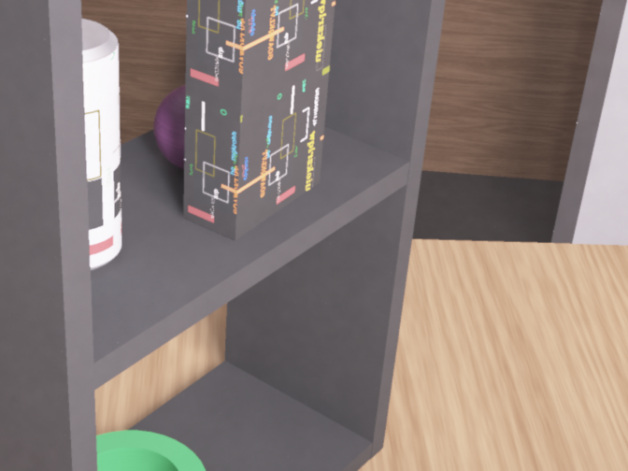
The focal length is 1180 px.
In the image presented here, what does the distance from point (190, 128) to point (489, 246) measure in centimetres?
60.8

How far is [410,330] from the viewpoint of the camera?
109.8 centimetres

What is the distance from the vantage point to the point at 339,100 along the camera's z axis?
81.9 centimetres

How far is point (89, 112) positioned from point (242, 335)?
40.7cm

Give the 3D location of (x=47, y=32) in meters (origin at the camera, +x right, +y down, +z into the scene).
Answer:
(-0.110, -0.084, 0.488)

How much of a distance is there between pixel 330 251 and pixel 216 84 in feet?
0.832

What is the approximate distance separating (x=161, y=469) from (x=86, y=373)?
10.75 inches

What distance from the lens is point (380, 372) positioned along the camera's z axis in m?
0.902

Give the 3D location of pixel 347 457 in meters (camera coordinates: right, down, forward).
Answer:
(0.026, 0.173, 0.923)

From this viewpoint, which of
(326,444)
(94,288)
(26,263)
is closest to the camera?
(26,263)

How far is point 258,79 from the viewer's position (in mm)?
660

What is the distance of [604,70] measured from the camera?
227.6 cm

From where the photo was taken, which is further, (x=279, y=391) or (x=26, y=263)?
(x=279, y=391)

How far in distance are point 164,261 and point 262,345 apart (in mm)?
307

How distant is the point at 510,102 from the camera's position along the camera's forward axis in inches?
113.96

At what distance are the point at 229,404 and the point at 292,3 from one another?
16.11 inches

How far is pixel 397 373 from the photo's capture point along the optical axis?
3.423 feet

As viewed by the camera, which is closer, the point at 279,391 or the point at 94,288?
the point at 94,288

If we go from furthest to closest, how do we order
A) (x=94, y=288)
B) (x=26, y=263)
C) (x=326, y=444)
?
(x=326, y=444), (x=94, y=288), (x=26, y=263)

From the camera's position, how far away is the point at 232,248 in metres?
0.697

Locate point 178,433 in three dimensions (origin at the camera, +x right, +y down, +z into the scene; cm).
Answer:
(-10.7, 15.6, 93.3)

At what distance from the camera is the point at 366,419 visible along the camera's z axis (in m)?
0.932
